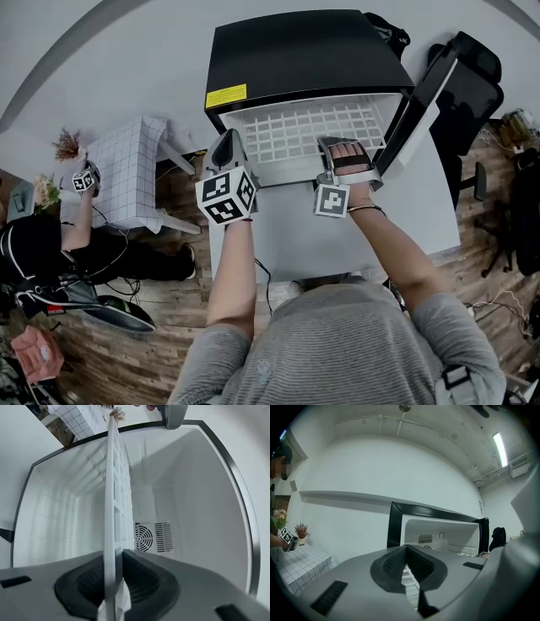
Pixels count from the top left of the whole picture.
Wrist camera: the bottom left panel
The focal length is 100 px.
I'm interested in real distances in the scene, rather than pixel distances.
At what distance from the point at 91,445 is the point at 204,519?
0.275 meters

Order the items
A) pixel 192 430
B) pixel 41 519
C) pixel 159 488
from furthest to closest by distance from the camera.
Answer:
pixel 159 488
pixel 41 519
pixel 192 430

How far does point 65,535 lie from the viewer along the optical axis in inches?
10.35

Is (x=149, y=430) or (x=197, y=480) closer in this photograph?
(x=149, y=430)

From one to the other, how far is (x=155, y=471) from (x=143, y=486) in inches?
3.35

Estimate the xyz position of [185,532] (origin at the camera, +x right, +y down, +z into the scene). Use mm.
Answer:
(145, 58, 274)

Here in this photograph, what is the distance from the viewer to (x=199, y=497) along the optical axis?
0.197 metres

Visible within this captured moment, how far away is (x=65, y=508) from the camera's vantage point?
0.271 metres

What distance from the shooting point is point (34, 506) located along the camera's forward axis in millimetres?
179

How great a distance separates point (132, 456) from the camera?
7.89 inches

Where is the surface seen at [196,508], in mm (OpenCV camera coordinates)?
(143, -9, 218)

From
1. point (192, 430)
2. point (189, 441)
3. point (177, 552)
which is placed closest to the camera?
point (192, 430)

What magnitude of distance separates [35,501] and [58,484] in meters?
0.085

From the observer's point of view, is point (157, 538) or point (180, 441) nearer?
point (180, 441)

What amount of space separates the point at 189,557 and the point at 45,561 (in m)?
0.397

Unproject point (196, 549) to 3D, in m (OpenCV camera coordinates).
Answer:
(0.150, 0.090, 0.224)

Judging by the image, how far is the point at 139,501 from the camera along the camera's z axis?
1.108 feet

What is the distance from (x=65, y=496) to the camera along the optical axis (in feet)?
0.899

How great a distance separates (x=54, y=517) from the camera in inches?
9.37

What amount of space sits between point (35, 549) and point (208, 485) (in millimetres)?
419

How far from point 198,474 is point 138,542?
0.793 ft

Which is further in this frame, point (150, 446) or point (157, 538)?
point (157, 538)

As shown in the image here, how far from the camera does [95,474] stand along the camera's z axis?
0.234m
